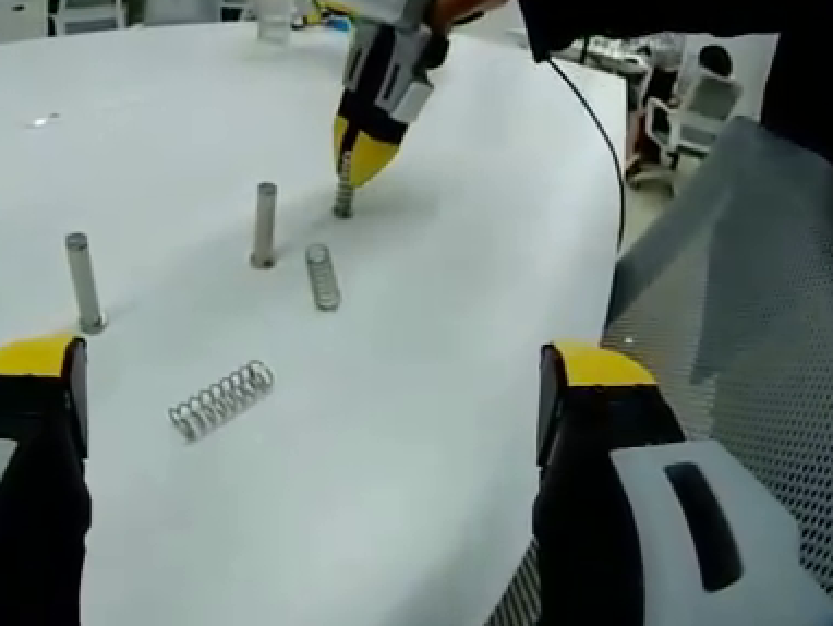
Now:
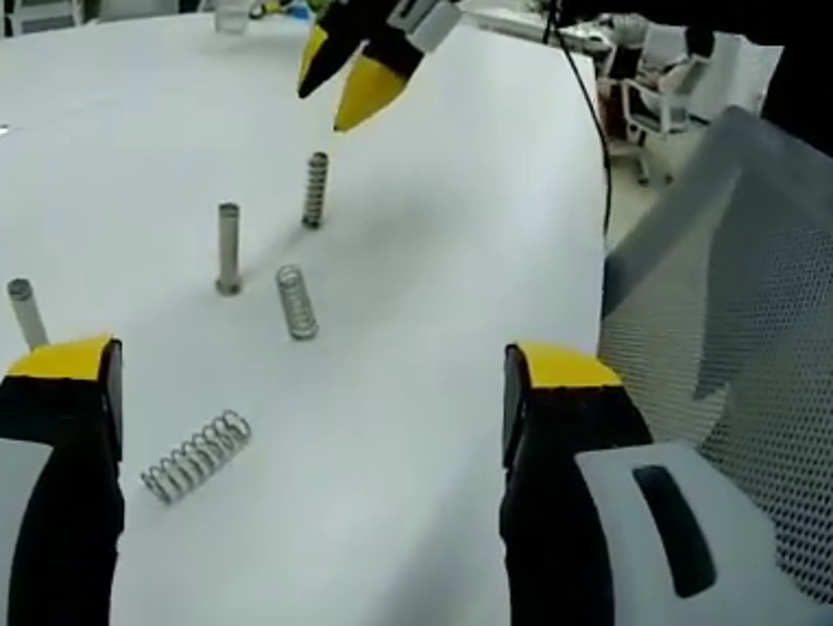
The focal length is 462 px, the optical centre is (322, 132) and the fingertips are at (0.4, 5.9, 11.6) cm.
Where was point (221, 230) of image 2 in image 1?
[258, 209]
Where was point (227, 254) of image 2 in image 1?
[263, 232]
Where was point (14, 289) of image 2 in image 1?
[71, 241]
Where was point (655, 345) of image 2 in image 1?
[656, 337]
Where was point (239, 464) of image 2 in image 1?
[261, 410]
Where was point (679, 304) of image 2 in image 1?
[680, 299]
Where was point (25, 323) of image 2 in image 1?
[76, 273]
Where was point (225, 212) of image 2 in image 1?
[264, 191]
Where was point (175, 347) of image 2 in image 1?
[208, 308]
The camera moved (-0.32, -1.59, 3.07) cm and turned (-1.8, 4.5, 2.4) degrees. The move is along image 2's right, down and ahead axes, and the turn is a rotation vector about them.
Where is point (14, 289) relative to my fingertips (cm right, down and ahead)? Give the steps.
Match in image 1: (71, 241)
Lens distortion: too large to triangulate
Estimated depth ≈ 15.7 cm
Right of the camera ≈ -13.2 cm
Down from the camera ≈ 6.7 cm
Offset = (right, down, depth) - fingertips = (-13.2, 6.7, 15.7) - (0.4, 5.9, 11.6) = (-13.6, 0.8, 4.1) cm
Would the fingertips close on that exact spot? no
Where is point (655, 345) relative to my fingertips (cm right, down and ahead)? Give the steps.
Match in image 1: (656, 337)
Lens distortion: significant, but it mostly cancels in the depth
Without the rotation = (656, 337) rotated by (1.8, -4.5, -2.4) degrees = (607, 297)
Disparity in x = 607 - 655 = -48 px
Pixels from centre = 607 - 322 = 285 px
Depth = (focal length × move right - pixels from centre × move ahead) / disparity = (462 × (-0.32) - 285 × 3.07) / (-48) = (-147.84 - 874.95) / (-48) = -1022.79 / (-48) = 21.3 cm
Right of the camera ≈ 21.1 cm
Down from the camera ≈ 13.6 cm
Offset = (right, down, depth) - fingertips = (21.1, 13.6, 21.3) - (0.4, 5.9, 11.6) = (20.7, 7.7, 9.7) cm
Would the fingertips close on that exact spot? no
